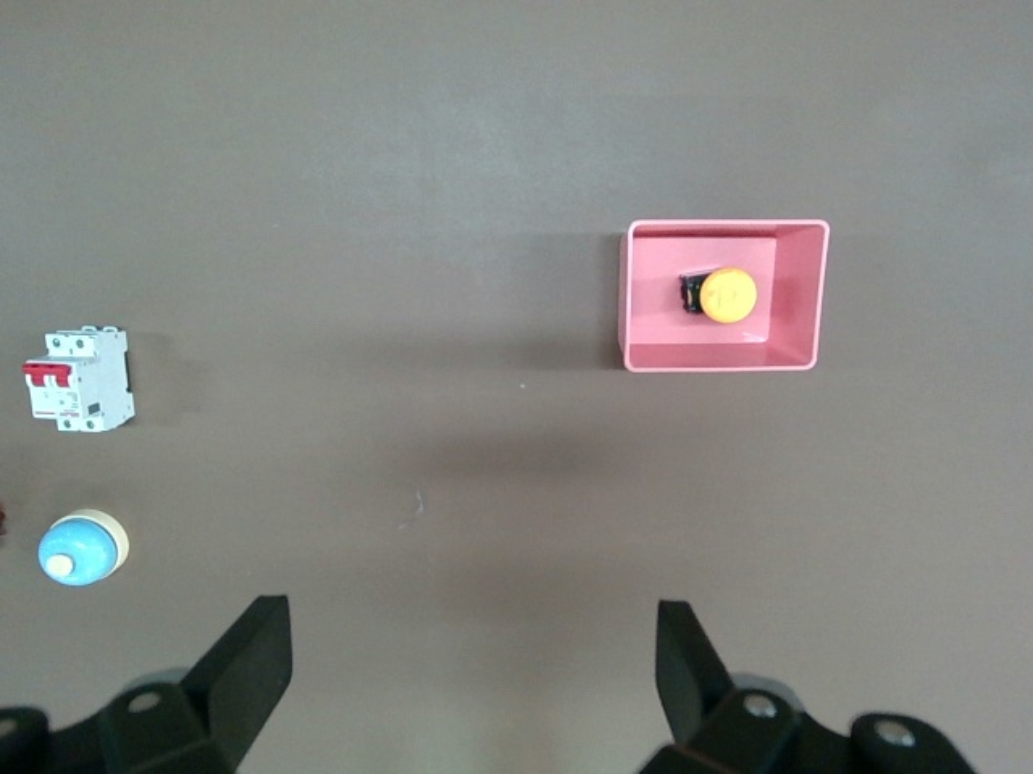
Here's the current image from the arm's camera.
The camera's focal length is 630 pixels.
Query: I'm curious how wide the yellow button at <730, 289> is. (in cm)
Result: ~3.8 centimeters
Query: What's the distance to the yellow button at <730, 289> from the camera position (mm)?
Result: ~436 millimeters
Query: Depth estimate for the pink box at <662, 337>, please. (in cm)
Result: ~52.4 centimeters
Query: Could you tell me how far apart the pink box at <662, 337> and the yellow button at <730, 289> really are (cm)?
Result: ~9.7 centimeters
